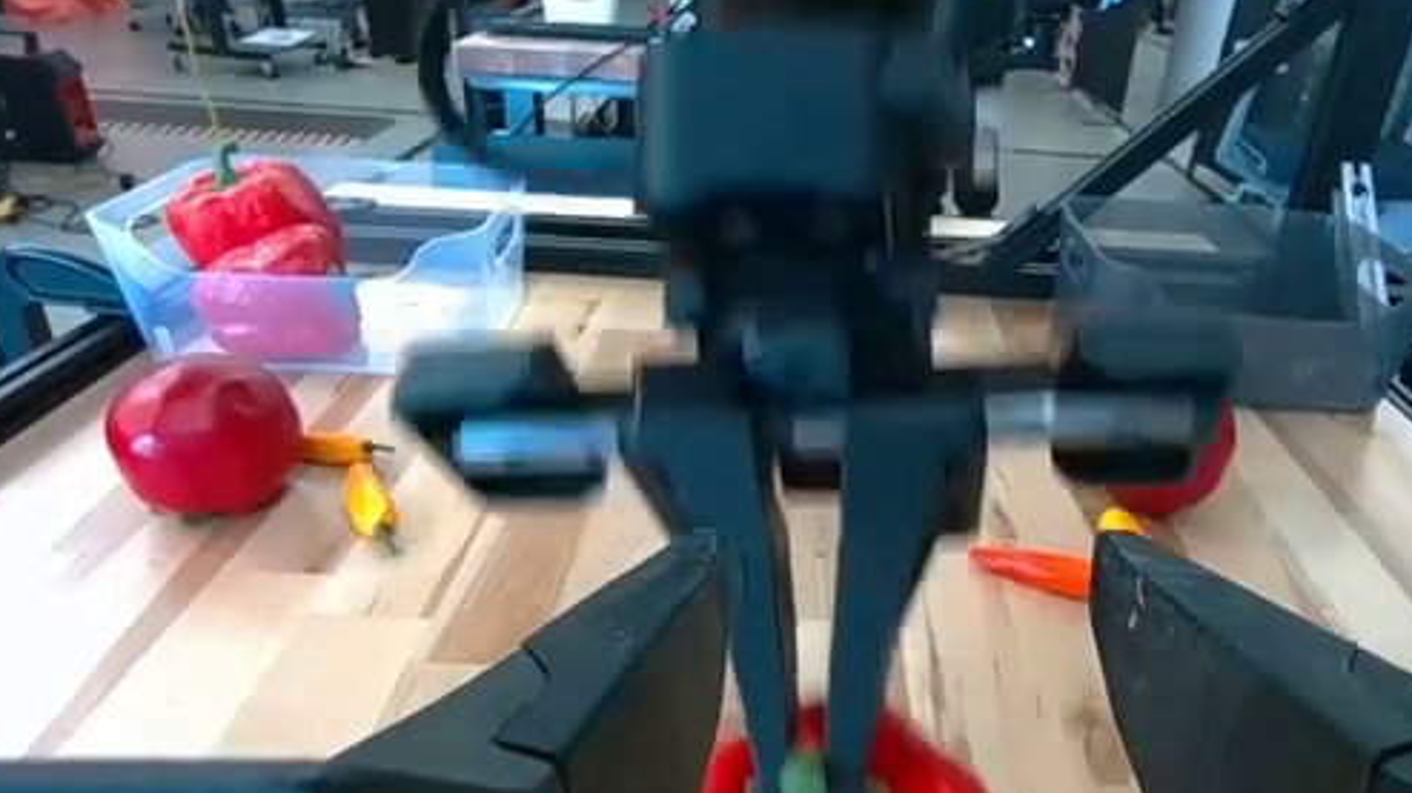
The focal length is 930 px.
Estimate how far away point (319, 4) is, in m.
5.10
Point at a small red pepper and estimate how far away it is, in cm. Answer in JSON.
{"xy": [247, 198], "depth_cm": 51.9}
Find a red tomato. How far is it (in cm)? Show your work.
Position in the image: (204, 422)
Edges: (203, 356), (203, 513)
Size in the image = 513 - 356 = 157 px
Real size: about 6.5 cm
Depth = focal length * real size / size in the image = 930 * 6.5 / 157 = 38.5 cm
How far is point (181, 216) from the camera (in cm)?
51.1
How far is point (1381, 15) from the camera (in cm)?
57.7
